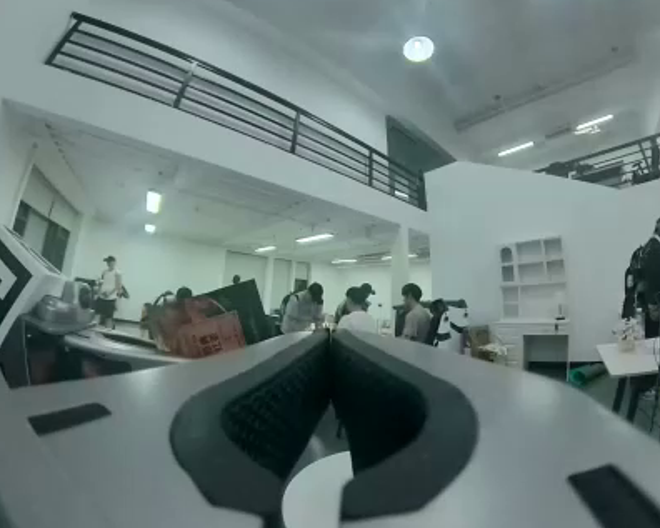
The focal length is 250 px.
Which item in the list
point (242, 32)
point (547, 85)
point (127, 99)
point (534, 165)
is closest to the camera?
point (127, 99)

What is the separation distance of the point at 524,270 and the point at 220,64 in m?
5.747

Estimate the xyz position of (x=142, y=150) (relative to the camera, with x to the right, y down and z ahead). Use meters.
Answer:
(-2.210, -1.218, 2.319)

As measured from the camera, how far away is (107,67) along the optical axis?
1.810 meters

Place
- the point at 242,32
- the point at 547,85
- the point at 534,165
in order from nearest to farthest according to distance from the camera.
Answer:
1. the point at 242,32
2. the point at 547,85
3. the point at 534,165

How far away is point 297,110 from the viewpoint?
132.79 inches

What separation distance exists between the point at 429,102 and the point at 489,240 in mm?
4224

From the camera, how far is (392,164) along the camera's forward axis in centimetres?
479.0

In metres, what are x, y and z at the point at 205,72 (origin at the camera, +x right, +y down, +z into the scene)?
(-1.753, -2.560, 2.601)

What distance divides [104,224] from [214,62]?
5291 mm

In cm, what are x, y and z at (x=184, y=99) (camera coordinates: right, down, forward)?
(-188.3, -200.4, 246.1)

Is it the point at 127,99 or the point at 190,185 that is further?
the point at 190,185

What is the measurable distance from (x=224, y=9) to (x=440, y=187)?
5464mm

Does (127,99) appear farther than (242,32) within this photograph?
No

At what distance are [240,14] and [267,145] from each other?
2809mm

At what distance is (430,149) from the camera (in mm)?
6861

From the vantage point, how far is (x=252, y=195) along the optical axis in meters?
3.724

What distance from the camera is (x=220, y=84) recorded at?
272.6 centimetres

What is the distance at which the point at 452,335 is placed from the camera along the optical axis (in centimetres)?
387.5

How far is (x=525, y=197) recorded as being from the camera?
3622 millimetres

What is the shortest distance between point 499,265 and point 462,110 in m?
4.885

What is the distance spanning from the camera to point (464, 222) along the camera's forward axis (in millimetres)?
4525
